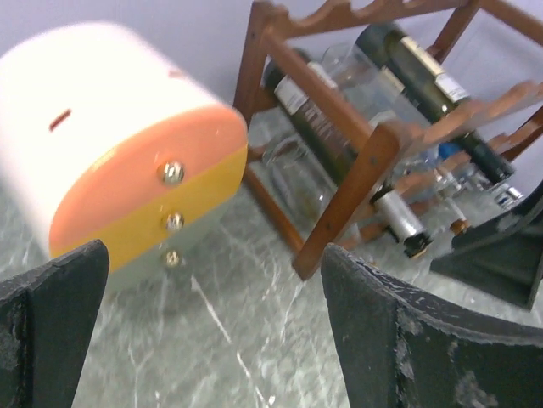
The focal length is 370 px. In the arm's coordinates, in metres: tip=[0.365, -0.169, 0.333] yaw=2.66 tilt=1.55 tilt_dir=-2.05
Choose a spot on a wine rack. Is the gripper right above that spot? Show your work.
Wine rack: pixel (387, 144)
Where the gripper would land: (183, 401)
Offset right in the picture ≈ 0.147 m
Offset up in the picture ≈ 0.152 m
Picture right, in the arm's axes = (cos(yaw), sin(yaw)) = (cos(2.66), sin(2.66)) = (-0.886, 0.463)
Picture up, in the arm's axes = (-sin(yaw), cos(yaw)) = (-0.463, -0.886)
Move = offset right * picture right + offset up * picture up = 0.147 * (-0.886, 0.463) + 0.152 * (-0.463, -0.886) = (-0.201, -0.067) m
Target = tip + move = (0.365, -0.169) + (-0.201, -0.067) = (0.164, -0.236) m
Distance to move = sqrt((-0.201)^2 + (-0.067)^2) = 0.212 m
Lined up (within 0.02 m)? 0.212 >= 0.02, so no
